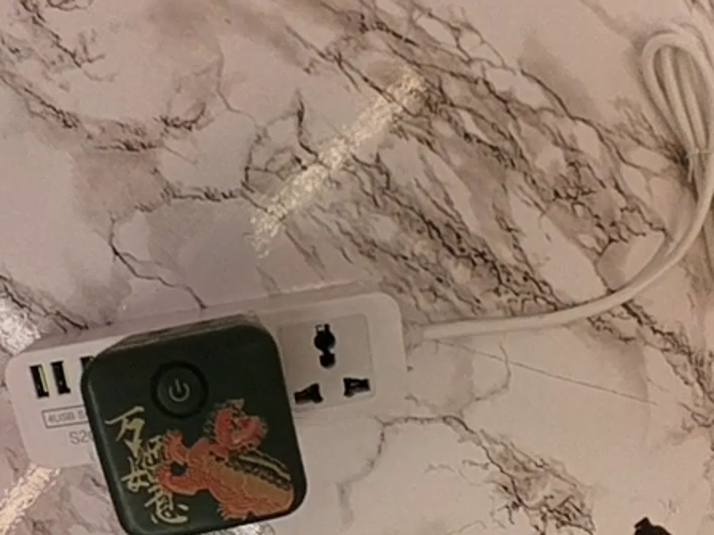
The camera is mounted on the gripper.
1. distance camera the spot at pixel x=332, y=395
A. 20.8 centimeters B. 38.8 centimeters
A.
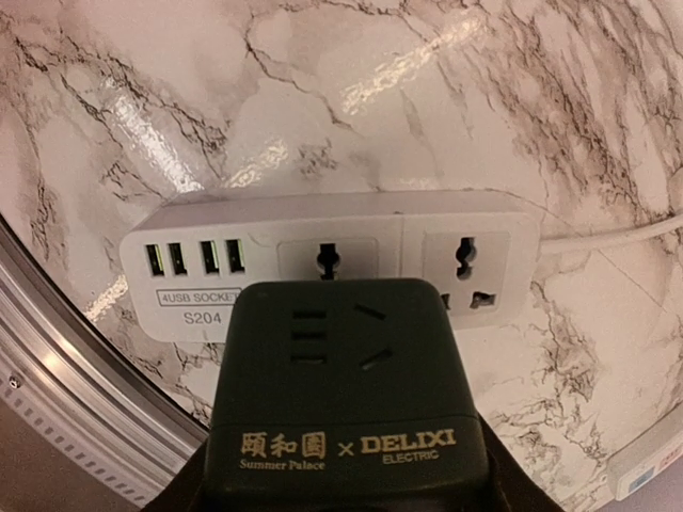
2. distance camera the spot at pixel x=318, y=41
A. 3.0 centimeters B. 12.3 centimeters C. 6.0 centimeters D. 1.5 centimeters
B.
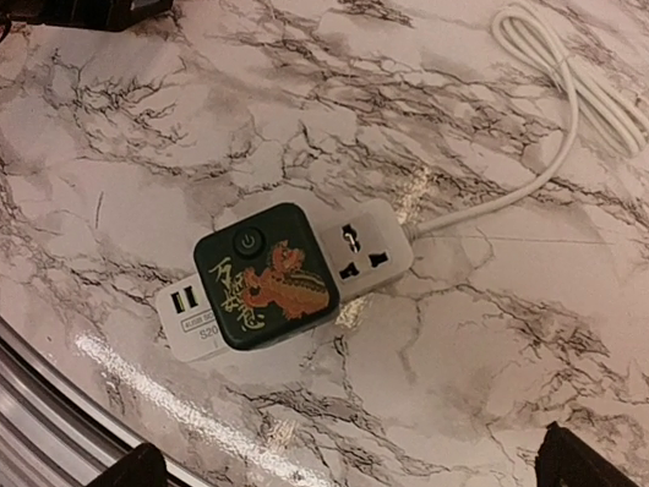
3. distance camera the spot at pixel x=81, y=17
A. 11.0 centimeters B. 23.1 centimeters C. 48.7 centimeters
B.
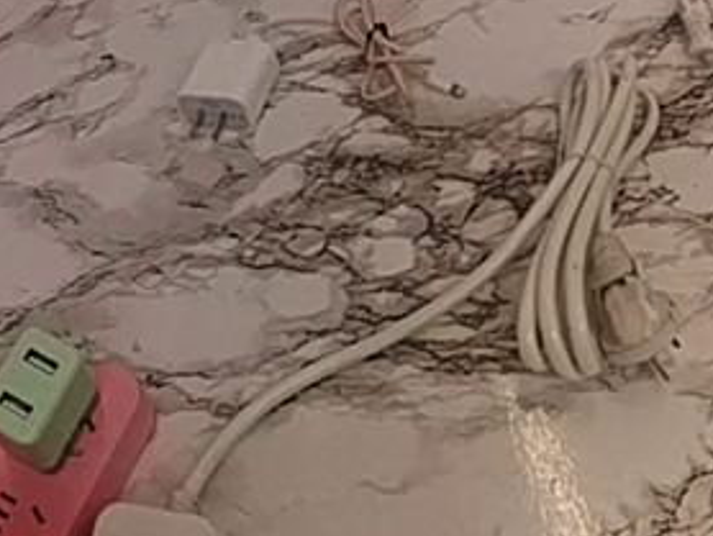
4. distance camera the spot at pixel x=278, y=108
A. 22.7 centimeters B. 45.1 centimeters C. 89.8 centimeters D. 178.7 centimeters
B.
